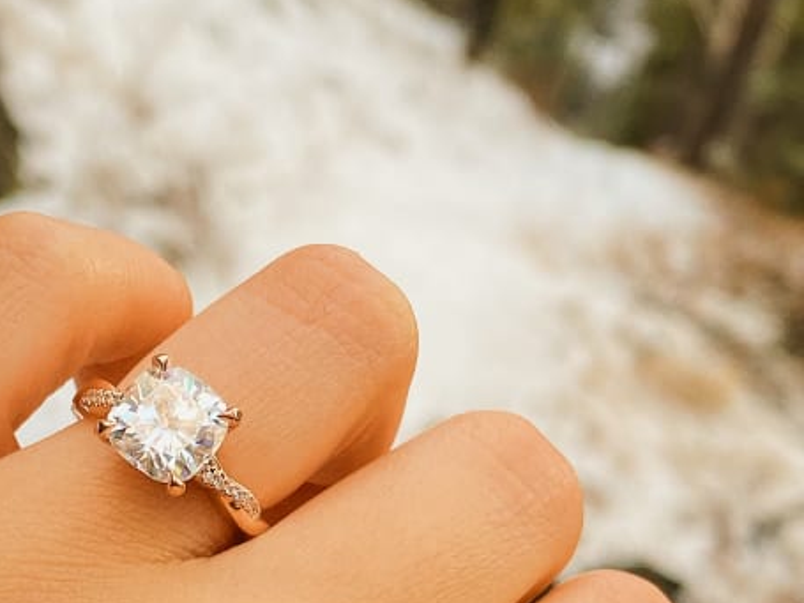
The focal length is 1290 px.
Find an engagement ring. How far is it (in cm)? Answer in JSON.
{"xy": [172, 434], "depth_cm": 10.5}
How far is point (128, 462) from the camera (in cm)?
11.1
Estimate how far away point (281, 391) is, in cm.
11.5
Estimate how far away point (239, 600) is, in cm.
10.6
